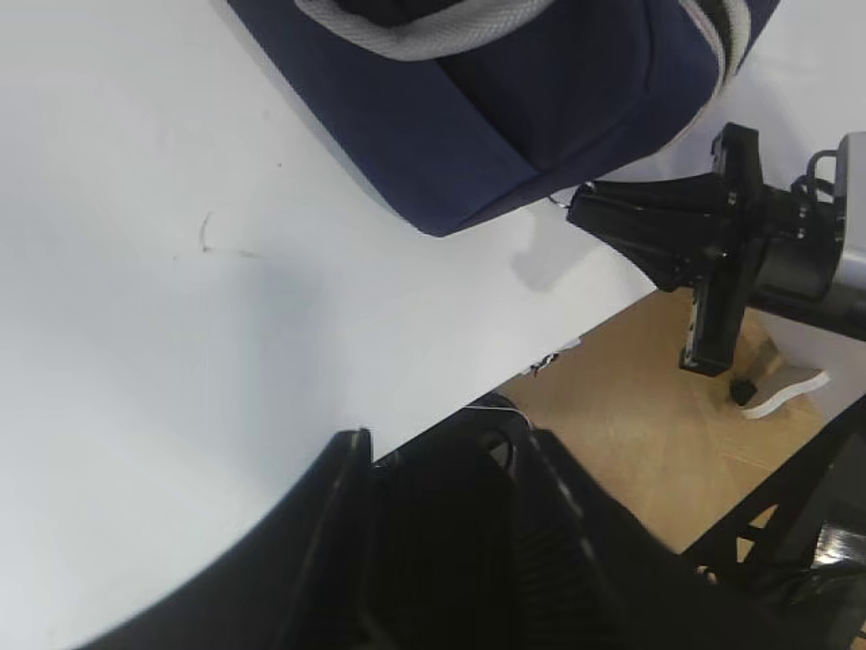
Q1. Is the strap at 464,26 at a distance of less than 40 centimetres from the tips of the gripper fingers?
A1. Yes

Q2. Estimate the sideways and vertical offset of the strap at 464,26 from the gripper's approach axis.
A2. Right 0.7 centimetres and up 8.2 centimetres

